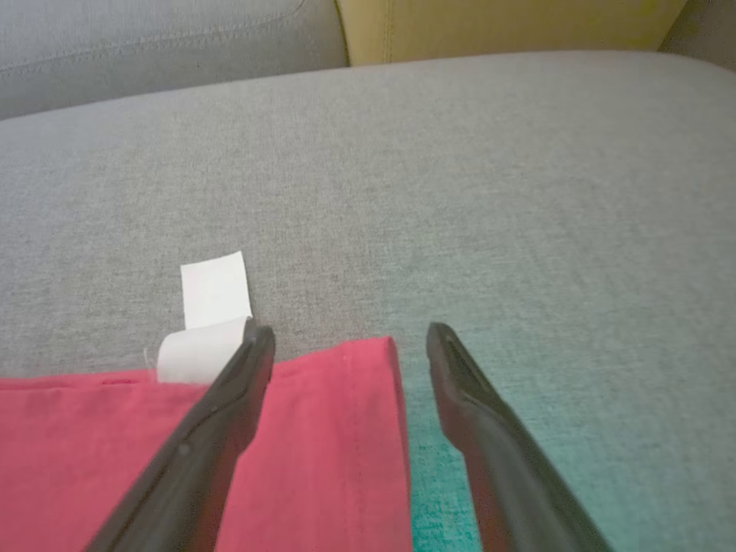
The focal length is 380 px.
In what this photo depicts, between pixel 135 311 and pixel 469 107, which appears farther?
pixel 469 107

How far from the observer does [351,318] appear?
140mm

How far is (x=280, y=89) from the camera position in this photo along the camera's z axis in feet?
0.78

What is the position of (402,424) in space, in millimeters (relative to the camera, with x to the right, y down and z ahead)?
(10, 44, 110)

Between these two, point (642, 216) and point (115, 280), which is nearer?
point (115, 280)

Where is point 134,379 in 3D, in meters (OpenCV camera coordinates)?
(-0.078, 0.034, 0.119)

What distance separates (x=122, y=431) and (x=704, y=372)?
0.645ft

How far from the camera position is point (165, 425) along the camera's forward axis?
0.360 ft

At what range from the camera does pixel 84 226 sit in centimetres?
16.3

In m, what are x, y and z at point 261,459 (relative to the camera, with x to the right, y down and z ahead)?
(-0.032, 0.054, 0.106)

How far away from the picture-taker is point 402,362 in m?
0.13

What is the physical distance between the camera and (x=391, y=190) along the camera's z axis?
0.18 meters

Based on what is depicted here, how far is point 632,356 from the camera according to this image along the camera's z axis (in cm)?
13.6

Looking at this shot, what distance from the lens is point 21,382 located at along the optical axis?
0.12 metres

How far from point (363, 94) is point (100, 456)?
0.715 feet

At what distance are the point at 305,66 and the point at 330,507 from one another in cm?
40.9

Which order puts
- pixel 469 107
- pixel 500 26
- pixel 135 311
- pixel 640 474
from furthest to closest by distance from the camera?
pixel 500 26 > pixel 469 107 > pixel 135 311 > pixel 640 474

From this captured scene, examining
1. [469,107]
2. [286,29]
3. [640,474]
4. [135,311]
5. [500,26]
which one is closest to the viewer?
[640,474]

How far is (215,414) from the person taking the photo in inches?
2.98

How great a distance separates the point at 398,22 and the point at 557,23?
13.6cm

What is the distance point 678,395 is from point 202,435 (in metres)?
0.15

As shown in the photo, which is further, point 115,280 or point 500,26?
point 500,26

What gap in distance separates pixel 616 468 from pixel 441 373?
7.4 cm
